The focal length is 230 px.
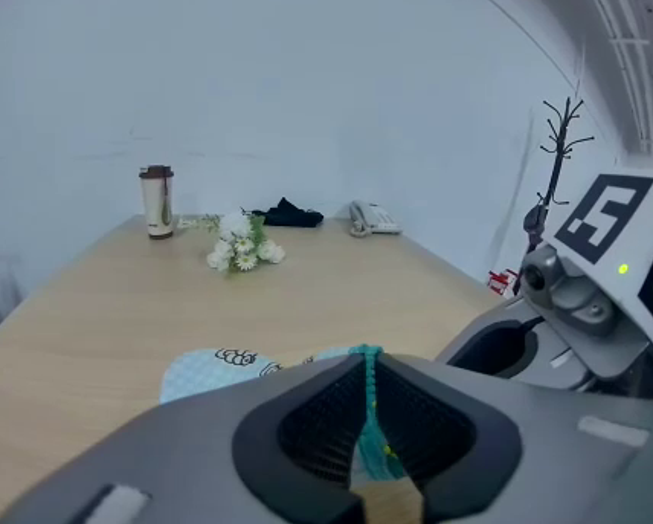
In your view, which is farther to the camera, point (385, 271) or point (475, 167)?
point (475, 167)

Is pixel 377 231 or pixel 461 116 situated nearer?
pixel 377 231

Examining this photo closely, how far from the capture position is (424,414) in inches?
2.67

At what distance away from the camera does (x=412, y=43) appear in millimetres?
729

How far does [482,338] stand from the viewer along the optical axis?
0.13 m

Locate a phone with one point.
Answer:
[376, 220]

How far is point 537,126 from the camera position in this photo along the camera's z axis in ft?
3.51

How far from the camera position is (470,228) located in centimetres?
122.5

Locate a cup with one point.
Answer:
(160, 199)

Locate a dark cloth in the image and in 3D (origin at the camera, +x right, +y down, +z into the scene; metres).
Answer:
[290,214], at (-0.134, -0.172, 0.845)

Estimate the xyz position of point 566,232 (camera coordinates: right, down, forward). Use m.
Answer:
(0.135, -0.015, 0.086)

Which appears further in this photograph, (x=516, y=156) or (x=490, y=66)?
(x=516, y=156)

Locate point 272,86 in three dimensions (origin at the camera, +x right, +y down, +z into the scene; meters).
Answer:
(-0.224, -0.630, 0.719)

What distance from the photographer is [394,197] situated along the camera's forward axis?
3.343 ft

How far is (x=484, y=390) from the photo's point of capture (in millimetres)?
59

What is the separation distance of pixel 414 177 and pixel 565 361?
1080mm

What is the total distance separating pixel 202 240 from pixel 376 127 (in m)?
0.79

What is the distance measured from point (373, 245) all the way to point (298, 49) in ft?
2.57

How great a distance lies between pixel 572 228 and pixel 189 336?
41.2 cm

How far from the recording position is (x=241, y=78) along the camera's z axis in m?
0.68
